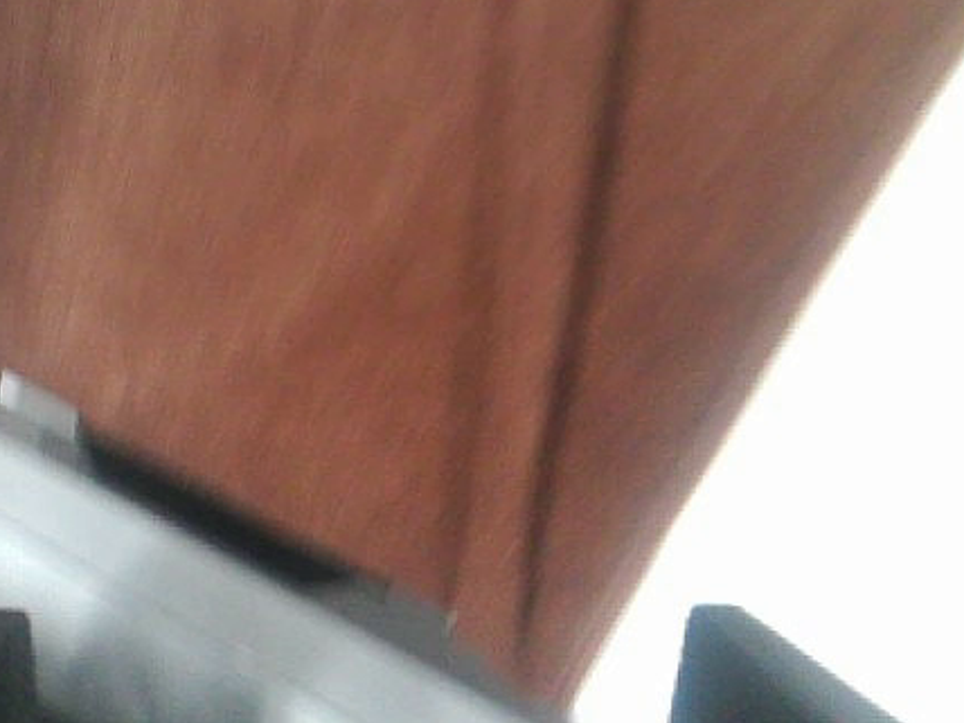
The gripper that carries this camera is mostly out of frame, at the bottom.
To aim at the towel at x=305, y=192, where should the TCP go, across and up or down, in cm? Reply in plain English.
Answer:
You'd go 0.6 cm left and 3.7 cm up.
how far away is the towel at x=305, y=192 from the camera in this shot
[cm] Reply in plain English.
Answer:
Depth: 19.0 cm.
